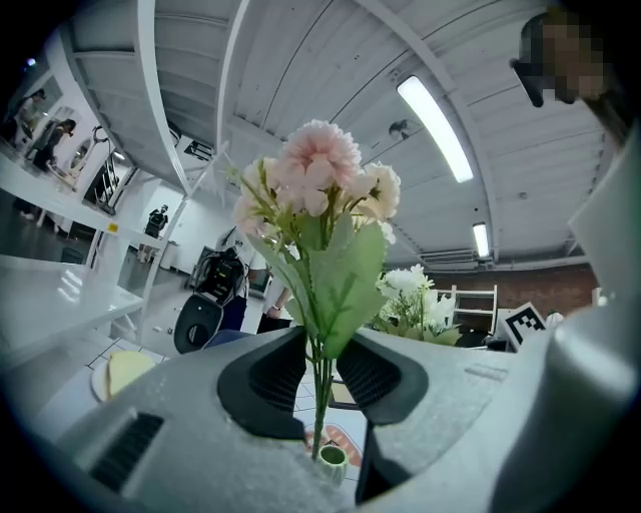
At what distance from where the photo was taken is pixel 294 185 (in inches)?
4.12

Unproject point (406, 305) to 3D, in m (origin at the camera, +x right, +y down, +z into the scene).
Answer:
(0.153, 0.094, 0.242)

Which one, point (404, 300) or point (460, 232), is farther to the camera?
point (460, 232)

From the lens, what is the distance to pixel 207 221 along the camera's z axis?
360.0 centimetres

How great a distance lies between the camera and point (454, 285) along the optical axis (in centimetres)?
319.7

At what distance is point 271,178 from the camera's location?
0.353 feet

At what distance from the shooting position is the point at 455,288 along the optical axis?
10.260 ft

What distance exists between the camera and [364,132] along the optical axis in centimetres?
148.6

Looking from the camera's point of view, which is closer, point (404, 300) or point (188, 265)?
point (404, 300)

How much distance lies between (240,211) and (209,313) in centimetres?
122.0

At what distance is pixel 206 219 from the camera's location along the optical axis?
3584 millimetres

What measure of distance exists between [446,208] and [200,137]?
10.969 ft

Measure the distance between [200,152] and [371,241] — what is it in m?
4.715

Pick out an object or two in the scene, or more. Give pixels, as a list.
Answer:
- stems [321,386]
- vase [331,463]

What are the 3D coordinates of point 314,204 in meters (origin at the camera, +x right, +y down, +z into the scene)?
(-0.004, -0.034, 0.104)

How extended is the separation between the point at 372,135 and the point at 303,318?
210.0cm

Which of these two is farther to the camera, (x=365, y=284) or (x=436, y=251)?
(x=436, y=251)

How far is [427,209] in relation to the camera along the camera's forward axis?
232.1 centimetres
